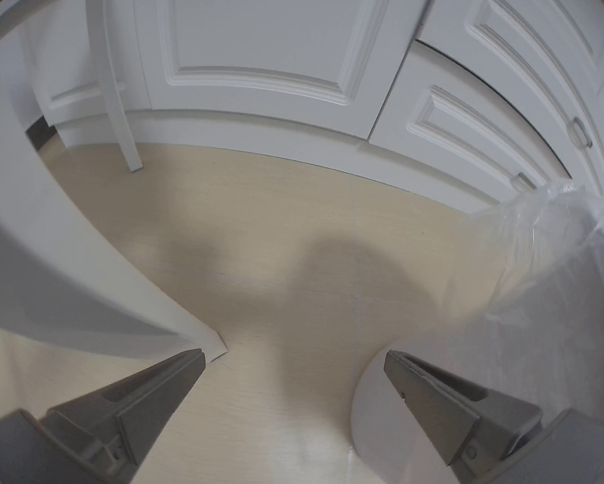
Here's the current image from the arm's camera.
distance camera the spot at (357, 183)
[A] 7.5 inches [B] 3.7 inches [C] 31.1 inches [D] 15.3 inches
D
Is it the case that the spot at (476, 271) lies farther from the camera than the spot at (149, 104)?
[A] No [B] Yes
B
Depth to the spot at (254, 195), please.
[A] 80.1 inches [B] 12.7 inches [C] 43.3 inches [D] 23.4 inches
B
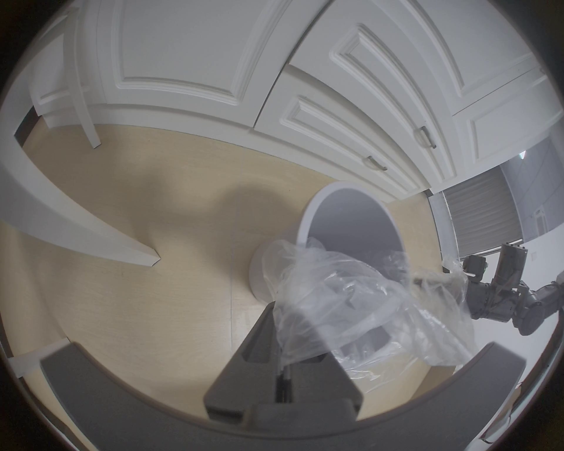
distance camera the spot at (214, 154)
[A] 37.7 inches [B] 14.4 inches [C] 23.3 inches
B
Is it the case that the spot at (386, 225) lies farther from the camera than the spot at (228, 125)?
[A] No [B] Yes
A
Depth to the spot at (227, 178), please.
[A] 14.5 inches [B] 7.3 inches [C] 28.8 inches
A
